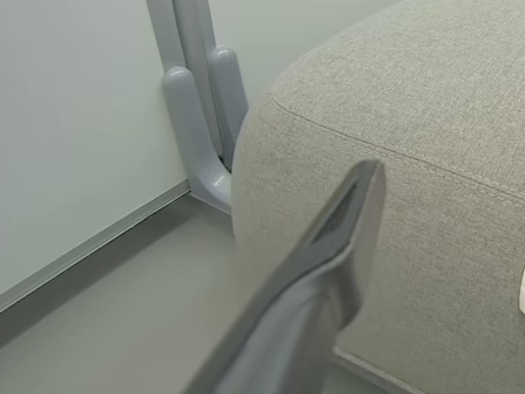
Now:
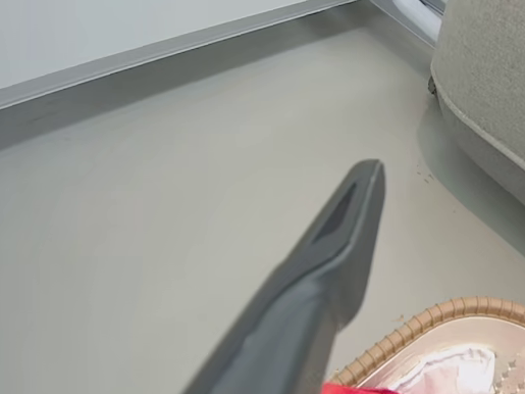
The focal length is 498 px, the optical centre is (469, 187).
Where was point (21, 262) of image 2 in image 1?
out of view
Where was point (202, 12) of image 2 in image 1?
[5, 271]
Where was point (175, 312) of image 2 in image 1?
out of view
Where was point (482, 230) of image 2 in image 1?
out of view
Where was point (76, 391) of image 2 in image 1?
out of view
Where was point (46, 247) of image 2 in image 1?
out of view
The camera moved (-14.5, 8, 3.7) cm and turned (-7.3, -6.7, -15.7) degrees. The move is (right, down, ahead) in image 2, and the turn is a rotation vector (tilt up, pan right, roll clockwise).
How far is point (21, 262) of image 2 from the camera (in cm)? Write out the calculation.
Match in image 1: out of view, so can't triangulate
Estimated depth: about 36.9 cm
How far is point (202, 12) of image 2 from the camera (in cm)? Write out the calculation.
Match in image 1: (5, 271)
Lens distortion: too large to triangulate
Estimated depth: about 52.2 cm
